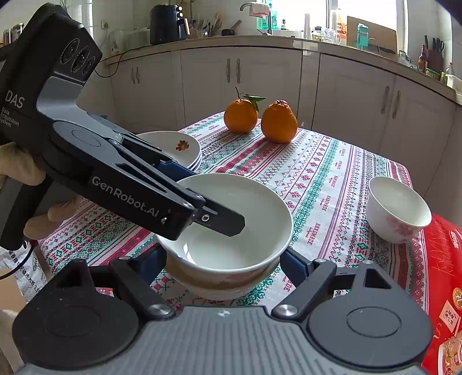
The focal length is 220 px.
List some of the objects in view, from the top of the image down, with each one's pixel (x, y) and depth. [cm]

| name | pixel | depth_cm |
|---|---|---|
| black air fryer | [168, 24] | 103.9 |
| orange fruit | [240, 116] | 45.9 |
| orange fruit | [279, 124] | 41.6 |
| white plate | [183, 148] | 36.9 |

